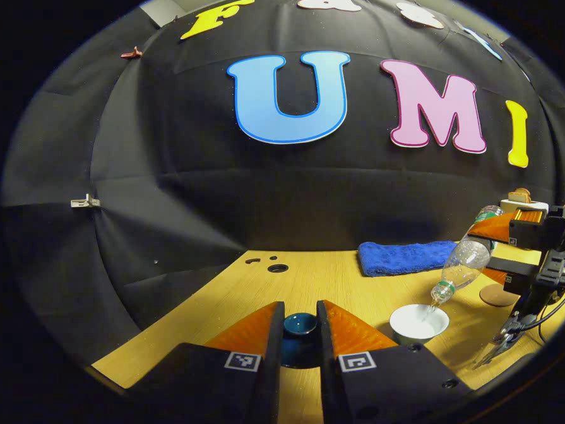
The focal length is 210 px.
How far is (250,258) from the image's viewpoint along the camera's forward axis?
2.146ft

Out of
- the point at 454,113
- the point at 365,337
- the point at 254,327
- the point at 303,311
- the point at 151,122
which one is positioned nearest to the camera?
the point at 365,337

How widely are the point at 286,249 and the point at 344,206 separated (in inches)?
10.14

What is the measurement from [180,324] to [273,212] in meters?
0.426

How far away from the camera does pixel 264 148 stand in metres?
0.512

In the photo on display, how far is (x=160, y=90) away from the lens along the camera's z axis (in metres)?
0.469

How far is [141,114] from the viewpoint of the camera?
0.494 m

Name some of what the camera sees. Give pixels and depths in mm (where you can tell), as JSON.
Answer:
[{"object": "white-lined teacup", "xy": [419, 323], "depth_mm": 190}, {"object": "clear water bottle", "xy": [461, 265]}, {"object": "round cork coaster", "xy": [499, 295]}, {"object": "wooden tabletop", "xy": [333, 282], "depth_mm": 446}, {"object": "folded blue towel", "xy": [406, 258], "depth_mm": 486}, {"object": "dark blue teacup lid", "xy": [300, 325], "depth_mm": 117}]

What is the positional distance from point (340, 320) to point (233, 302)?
316 mm

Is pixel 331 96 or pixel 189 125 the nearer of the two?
pixel 331 96

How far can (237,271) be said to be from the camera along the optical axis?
55.0 cm

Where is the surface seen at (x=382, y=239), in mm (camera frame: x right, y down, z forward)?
(306, 96, 570)

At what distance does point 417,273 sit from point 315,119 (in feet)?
1.680

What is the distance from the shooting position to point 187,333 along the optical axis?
0.242 meters

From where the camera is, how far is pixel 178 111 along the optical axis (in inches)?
19.47

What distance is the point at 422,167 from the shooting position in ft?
1.486

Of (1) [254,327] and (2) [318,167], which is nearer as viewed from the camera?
(1) [254,327]

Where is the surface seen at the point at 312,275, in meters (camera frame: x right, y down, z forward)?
(0.075, 0.186, 0.497)
